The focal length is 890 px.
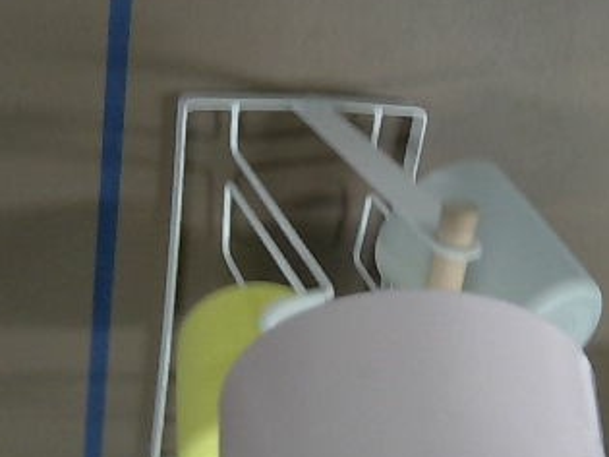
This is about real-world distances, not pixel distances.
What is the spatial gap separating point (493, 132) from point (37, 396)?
0.29 meters

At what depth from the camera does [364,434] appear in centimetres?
10.1

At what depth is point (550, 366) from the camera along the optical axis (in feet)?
0.37

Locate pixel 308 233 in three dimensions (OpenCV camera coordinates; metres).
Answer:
(0.002, 0.003, 0.496)

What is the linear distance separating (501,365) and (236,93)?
1.186 feet

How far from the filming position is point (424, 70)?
480mm

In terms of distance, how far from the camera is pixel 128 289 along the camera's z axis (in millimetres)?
480

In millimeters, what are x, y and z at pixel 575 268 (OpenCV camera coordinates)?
(113, 17, 370)

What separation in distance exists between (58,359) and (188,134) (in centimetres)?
14.2

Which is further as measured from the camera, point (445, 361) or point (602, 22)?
point (602, 22)

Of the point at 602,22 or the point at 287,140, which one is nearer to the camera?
the point at 287,140

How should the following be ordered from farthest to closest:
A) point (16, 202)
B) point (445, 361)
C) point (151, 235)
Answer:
point (151, 235), point (16, 202), point (445, 361)

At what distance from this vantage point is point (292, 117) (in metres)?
0.47

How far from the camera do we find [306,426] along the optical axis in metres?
0.11

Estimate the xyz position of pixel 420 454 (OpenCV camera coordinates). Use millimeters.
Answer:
(13, 25, 97)

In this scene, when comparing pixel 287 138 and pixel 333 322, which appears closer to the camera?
pixel 333 322

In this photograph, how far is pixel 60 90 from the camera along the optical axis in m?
0.43

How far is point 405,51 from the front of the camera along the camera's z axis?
0.47 m

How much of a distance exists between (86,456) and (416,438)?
45.3 cm

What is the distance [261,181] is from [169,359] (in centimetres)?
11.2

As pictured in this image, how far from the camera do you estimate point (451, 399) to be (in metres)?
0.10

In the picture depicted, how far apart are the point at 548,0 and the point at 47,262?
30.2 cm

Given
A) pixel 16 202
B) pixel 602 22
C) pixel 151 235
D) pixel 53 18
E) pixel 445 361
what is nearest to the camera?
pixel 445 361
